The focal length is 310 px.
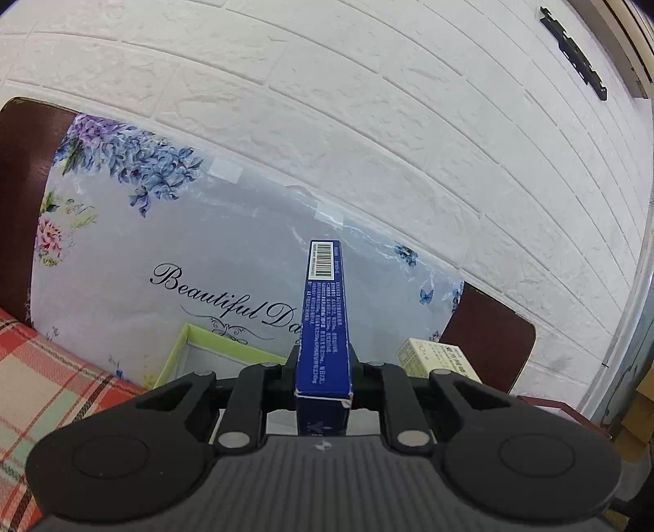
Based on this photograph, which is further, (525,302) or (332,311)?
(525,302)

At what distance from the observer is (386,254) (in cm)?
31.0

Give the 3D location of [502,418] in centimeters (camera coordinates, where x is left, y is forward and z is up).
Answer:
(-4.6, 6.1, -3.6)

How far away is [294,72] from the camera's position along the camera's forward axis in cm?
26.7

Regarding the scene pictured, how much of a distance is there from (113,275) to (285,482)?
291 millimetres

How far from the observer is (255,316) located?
294 millimetres

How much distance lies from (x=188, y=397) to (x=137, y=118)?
0.991 ft

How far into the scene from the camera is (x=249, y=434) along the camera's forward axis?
62mm

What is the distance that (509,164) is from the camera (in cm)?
34.6

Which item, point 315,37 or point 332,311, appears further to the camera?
point 315,37

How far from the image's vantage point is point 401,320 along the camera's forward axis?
1.090 feet

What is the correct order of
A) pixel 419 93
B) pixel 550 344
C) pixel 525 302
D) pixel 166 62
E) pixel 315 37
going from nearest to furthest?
pixel 166 62, pixel 315 37, pixel 419 93, pixel 525 302, pixel 550 344

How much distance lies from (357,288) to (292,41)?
28.2 cm

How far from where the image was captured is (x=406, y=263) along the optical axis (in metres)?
0.319

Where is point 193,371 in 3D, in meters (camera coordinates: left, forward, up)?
(0.135, 0.288, -0.099)

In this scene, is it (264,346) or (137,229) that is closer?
(137,229)

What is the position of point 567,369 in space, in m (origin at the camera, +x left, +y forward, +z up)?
(-0.565, 0.506, -0.214)

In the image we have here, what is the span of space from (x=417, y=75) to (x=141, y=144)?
1.029ft

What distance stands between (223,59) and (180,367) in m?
0.322

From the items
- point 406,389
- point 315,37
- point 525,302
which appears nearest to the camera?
point 406,389

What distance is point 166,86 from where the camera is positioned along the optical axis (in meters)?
0.242

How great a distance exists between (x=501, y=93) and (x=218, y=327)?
0.475 m

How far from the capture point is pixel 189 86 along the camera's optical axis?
0.813 feet
